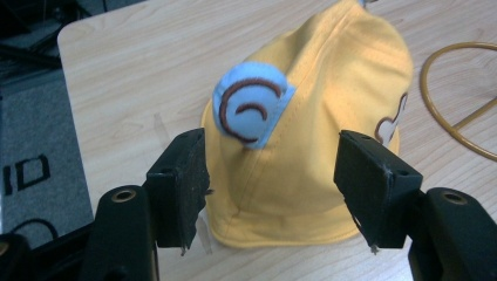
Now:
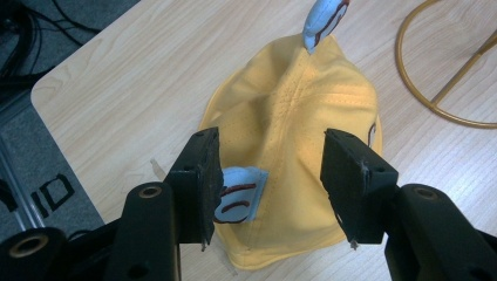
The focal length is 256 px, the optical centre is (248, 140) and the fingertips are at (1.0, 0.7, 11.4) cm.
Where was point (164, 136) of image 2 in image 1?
[177, 96]
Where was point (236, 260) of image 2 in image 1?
[217, 228]
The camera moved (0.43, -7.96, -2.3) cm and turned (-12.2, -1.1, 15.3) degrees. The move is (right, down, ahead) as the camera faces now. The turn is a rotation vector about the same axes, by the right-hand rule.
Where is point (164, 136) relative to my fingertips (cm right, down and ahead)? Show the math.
In image 1: (177, 96)
Lens distortion: small
Without the rotation = (177, 96) rotated by (12.2, 1.1, -15.3) degrees = (162, 59)
Disparity in y = 59 - 136 = -77 px
Pixels from centre = 59 - 140 = -81 px
Depth = (focal length * move down - pixels from centre * move ahead) / disparity = (256 * (-7.96) - (-81) * (-2.3)) / (-77) = (-2037.76 - 186.3) / (-77) = -2224.06 / (-77) = 28.9 cm
Right of the camera = (x - centre x) * depth / focal length = (164 - 248) * 28.9 / 256 = -9.5 cm
Down from the camera = (y - centre y) * depth / focal length = (136 - 140) * 28.9 / 256 = -0.5 cm
Offset = (right, down, depth) - fingertips = (-9.5, -0.5, 28.9) - (1.0, 0.7, 11.4) = (-10.5, -1.2, 17.5) cm
Would the fingertips close on that exact spot? no
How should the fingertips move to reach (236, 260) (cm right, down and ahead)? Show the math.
In image 1: (217, 228)
Lens distortion: small
Without the rotation = (217, 228) rotated by (12.2, 1.1, -15.3) degrees = (239, 175)
Disparity in y = 175 - 260 = -85 px
Pixels from centre = 175 - 140 = 35 px
Depth = (focal length * move down - pixels from centre * move ahead) / disparity = (256 * (-7.96) - 35 * (-2.3)) / (-85) = (-2037.76 - (-80.5)) / (-85) = -1957.26 / (-85) = 23.0 cm
Right of the camera = (x - centre x) * depth / focal length = (236 - 248) * 23.0 / 256 = -1.1 cm
Down from the camera = (y - centre y) * depth / focal length = (260 - 140) * 23.0 / 256 = 10.8 cm
Offset = (right, down, depth) - fingertips = (-1.1, 10.8, 23.0) - (1.0, 0.7, 11.4) = (-2.1, 10.1, 11.6) cm
Would the fingertips close on that exact spot? no
